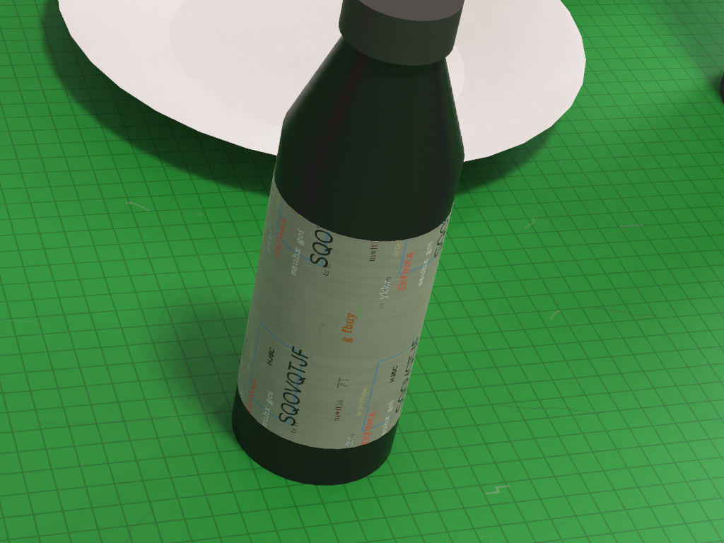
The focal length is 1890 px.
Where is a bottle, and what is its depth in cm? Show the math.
Pixel: (351, 245)
Opposite edges: (265, 220), (440, 252)
Size in pixels = √((440 − 265)² + (252 − 220)²) = 178 px
Real size ≈ 4.8 cm
Distance from the camera = focal length × real size / size in pixels = 1890 × 4.8 / 178 = 51.0 cm
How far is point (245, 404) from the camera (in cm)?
54.6
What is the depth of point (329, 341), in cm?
51.4
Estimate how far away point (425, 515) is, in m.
0.546
